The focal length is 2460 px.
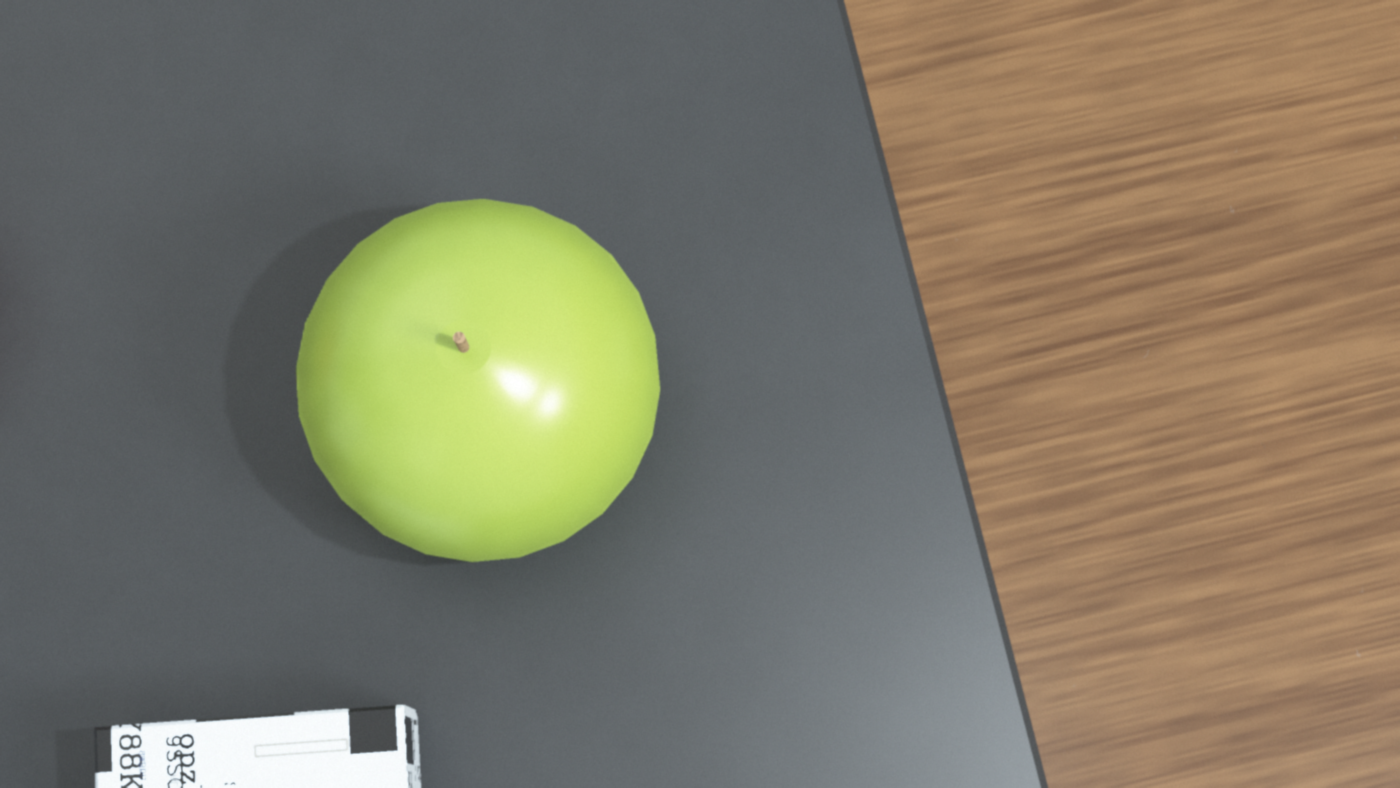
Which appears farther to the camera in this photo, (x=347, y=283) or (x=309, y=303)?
(x=309, y=303)

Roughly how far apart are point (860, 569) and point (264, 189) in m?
0.171

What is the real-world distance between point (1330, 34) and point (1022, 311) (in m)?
0.252

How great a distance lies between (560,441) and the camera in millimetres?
520

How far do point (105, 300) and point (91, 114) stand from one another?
1.84 inches

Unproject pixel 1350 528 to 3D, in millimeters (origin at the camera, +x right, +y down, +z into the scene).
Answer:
(373, 77, 1412)

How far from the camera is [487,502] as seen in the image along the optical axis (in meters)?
0.522

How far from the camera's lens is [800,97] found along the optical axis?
602 mm

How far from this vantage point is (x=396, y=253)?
52.7cm

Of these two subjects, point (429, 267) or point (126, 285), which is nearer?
point (429, 267)

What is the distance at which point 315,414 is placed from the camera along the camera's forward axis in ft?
1.744

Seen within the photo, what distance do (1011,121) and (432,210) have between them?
0.955 meters

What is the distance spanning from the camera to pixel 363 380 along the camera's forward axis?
519 mm

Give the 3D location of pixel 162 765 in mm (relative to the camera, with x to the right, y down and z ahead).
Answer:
(-119, 83, 546)

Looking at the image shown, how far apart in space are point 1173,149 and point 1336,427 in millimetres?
188

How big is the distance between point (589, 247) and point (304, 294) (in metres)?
0.090

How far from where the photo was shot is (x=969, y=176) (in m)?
1.449

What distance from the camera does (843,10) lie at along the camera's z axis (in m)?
0.608

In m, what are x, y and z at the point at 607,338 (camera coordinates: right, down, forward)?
(-0.020, -0.012, 0.527)

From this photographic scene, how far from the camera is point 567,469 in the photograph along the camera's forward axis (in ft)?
1.718
